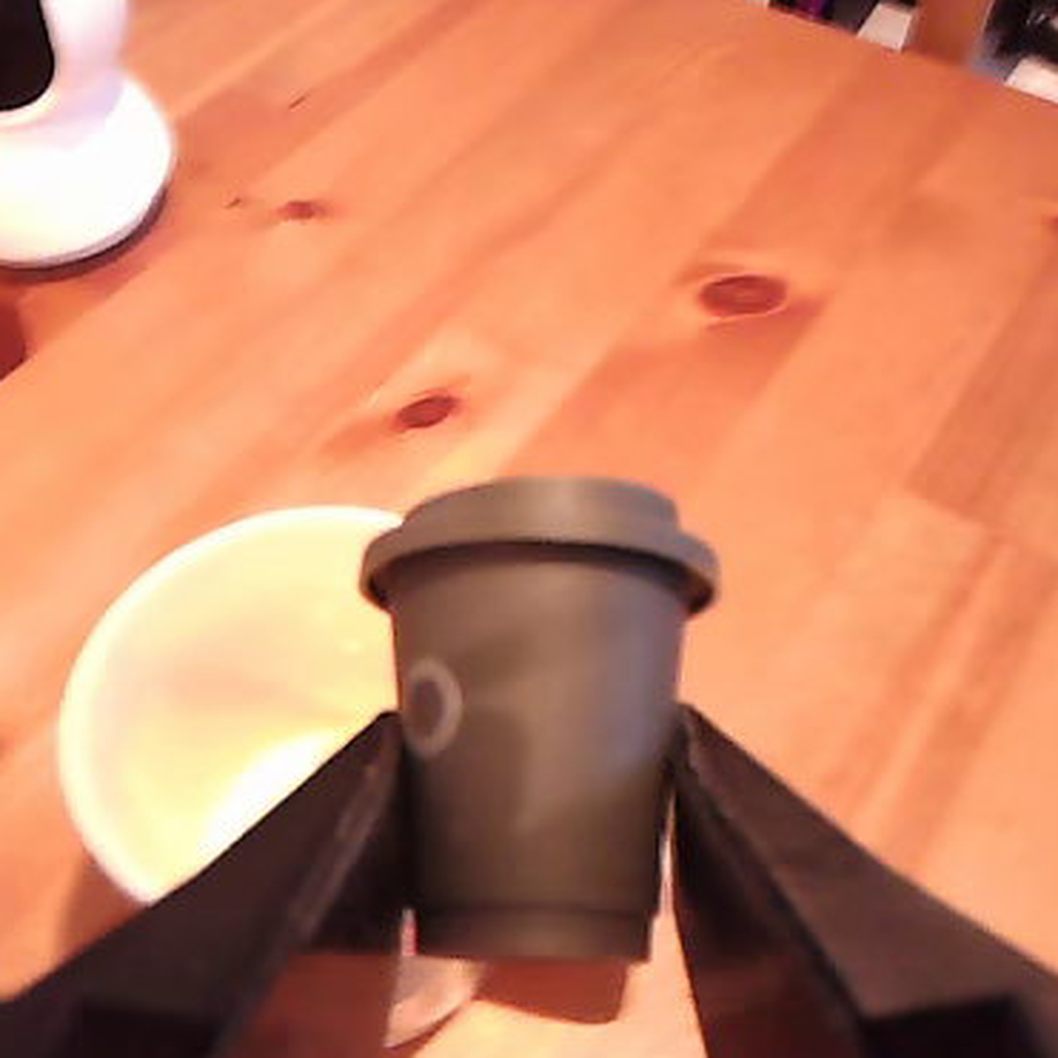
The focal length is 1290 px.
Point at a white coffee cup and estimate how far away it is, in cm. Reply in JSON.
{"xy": [209, 705], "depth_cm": 26.0}
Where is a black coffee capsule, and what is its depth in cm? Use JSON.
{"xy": [534, 694], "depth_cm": 11.2}
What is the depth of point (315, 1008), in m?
0.096
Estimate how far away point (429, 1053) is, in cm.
26.0
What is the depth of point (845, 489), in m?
0.354
